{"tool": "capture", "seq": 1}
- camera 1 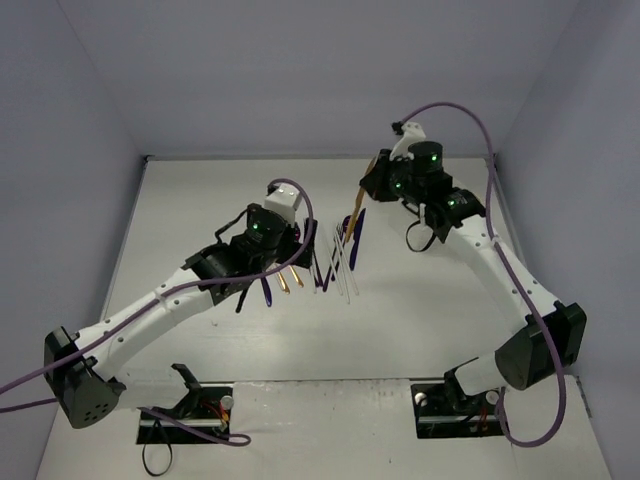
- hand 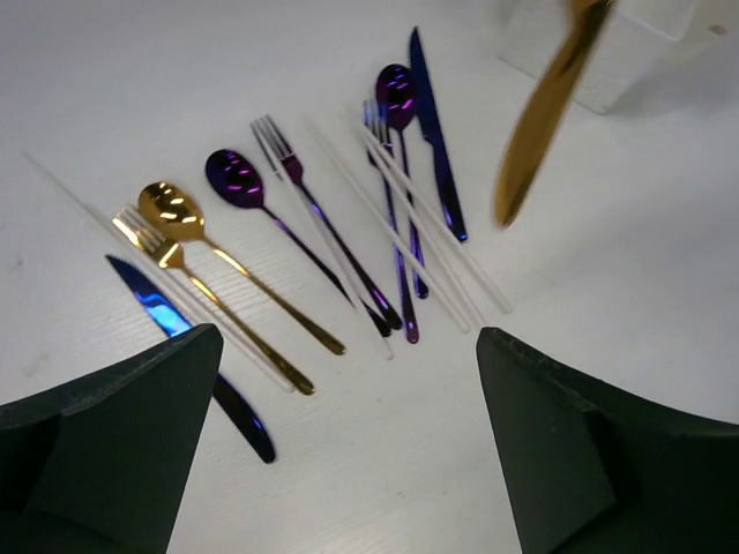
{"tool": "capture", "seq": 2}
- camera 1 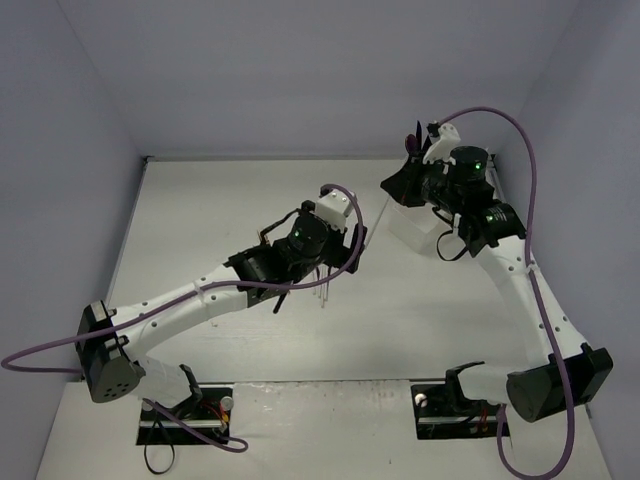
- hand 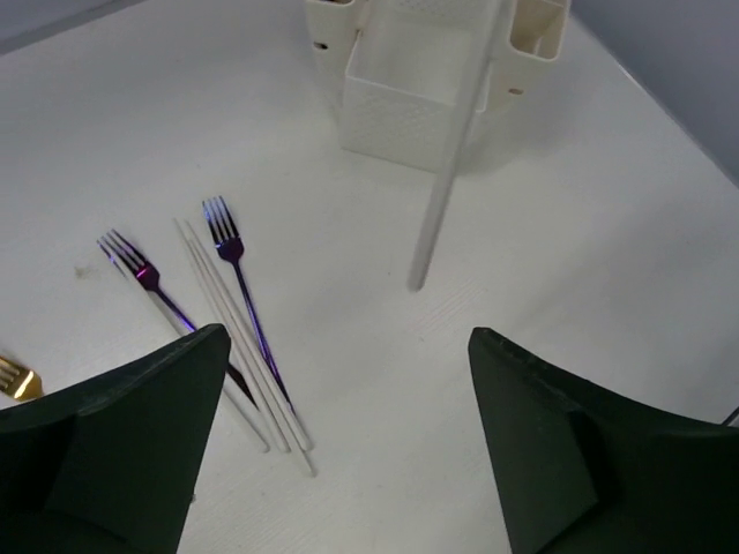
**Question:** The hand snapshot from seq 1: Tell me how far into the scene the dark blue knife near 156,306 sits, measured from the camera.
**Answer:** ~0.365m.

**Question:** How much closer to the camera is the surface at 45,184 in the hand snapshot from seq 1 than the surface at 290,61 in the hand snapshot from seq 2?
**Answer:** 0.108m.

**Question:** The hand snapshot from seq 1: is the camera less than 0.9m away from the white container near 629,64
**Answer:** Yes.

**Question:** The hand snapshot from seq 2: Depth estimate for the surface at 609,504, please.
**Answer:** ~0.066m.

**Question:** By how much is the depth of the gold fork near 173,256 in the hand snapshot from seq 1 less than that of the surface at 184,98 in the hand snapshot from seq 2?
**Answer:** 0.085m.

